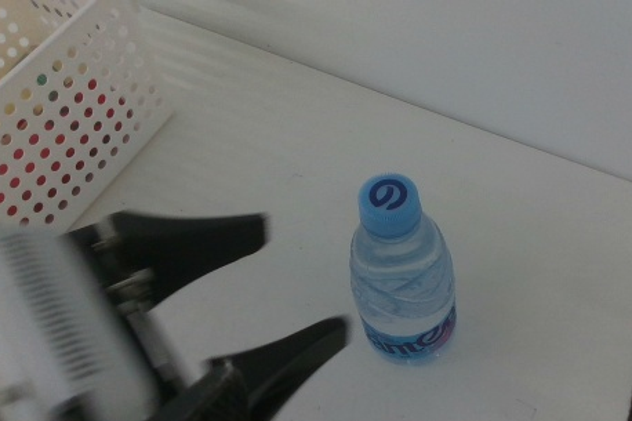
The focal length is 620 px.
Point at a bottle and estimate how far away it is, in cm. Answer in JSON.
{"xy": [400, 260], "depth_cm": 33.4}
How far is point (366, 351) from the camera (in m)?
0.446
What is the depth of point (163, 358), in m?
0.231
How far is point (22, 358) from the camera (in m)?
0.183
